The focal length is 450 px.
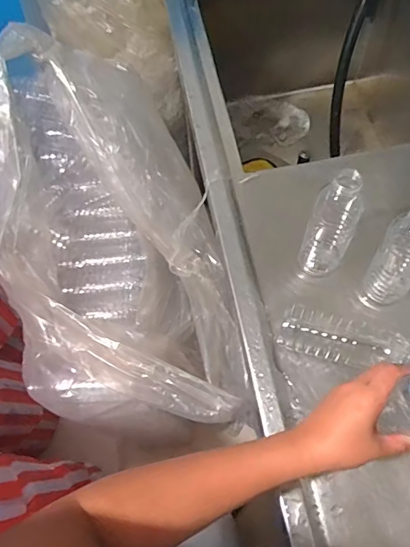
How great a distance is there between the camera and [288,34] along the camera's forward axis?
1132 mm

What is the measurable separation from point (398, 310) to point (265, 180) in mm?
269

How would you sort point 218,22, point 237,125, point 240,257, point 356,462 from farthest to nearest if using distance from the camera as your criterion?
point 237,125
point 218,22
point 240,257
point 356,462

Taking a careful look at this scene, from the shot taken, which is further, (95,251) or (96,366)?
(95,251)

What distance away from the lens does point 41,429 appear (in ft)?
4.328

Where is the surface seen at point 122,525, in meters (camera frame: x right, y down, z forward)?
(-0.069, 0.211, 0.362)

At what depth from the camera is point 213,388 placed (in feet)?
2.081

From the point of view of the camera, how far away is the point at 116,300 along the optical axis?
2.923ft

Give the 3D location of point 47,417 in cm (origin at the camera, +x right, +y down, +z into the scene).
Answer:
(-46.9, 43.1, 131.6)

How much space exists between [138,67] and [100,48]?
103 mm

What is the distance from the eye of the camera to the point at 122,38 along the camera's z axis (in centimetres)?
115.3

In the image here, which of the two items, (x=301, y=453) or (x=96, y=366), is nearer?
(x=301, y=453)

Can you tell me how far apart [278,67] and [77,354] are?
92.5 cm

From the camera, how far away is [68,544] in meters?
0.360

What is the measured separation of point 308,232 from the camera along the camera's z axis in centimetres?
57.0

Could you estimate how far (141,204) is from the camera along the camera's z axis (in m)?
0.796

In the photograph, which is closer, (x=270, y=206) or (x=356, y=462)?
(x=356, y=462)

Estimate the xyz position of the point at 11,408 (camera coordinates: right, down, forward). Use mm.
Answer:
(-468, 329, 1069)

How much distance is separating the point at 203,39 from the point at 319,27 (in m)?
0.461

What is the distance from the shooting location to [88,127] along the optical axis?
2.381ft

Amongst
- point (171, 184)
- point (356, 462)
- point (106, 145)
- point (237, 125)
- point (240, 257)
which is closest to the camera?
point (356, 462)

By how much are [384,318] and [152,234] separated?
41.2 centimetres

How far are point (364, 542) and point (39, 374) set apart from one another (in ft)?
1.682
